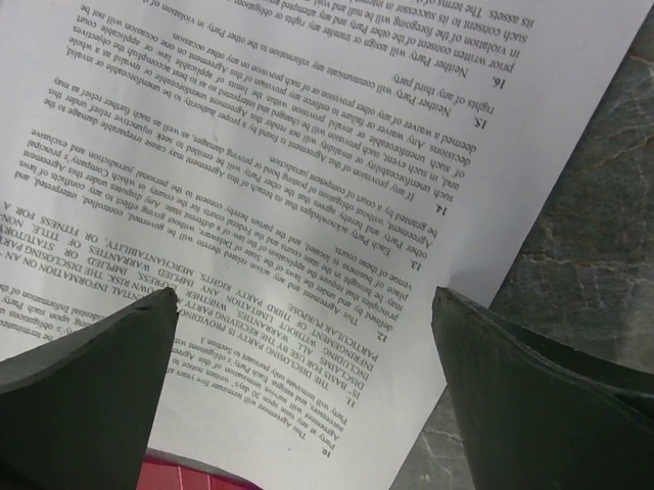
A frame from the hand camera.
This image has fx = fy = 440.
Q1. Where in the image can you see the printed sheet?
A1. (263, 175)

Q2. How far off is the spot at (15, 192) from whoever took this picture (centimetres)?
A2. Around 17.0 centimeters

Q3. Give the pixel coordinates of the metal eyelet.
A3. This photo doesn't show any metal eyelet.

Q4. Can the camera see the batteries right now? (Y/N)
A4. N

